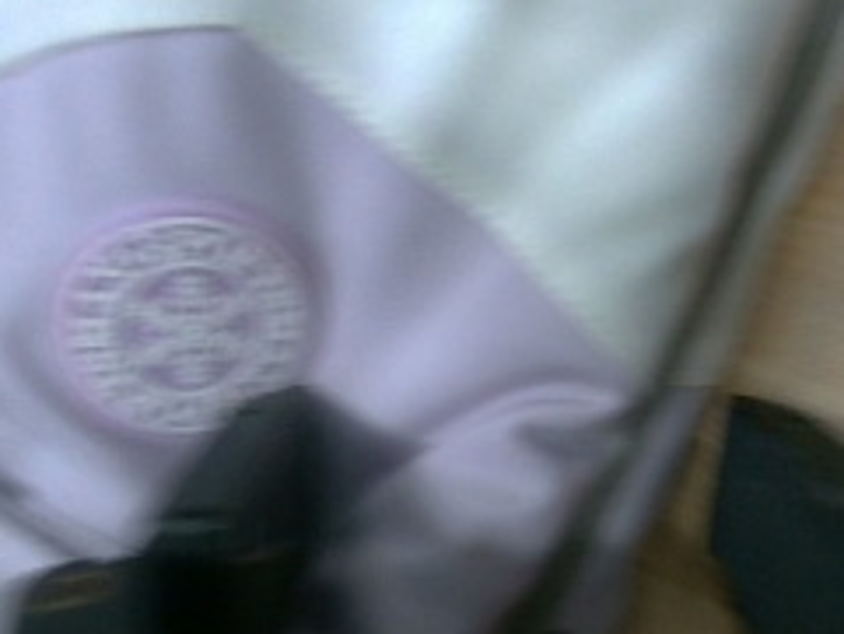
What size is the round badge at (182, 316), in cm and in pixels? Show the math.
Actual size ≈ 3.0 cm
Edge pixels: (182, 215), (182, 432)
Apparent size = 432 - 215 = 217 px
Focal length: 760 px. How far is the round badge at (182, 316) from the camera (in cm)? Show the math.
Distance = focal length × actual size / apparent size = 760 × 3.0 / 217 = 10.5 cm
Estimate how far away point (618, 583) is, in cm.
9.9
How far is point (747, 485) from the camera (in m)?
0.083
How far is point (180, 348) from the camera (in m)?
0.106
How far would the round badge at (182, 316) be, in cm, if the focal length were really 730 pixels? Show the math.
Distance = focal length × actual size / apparent size = 730 × 3.0 / 217 = 10.1 cm
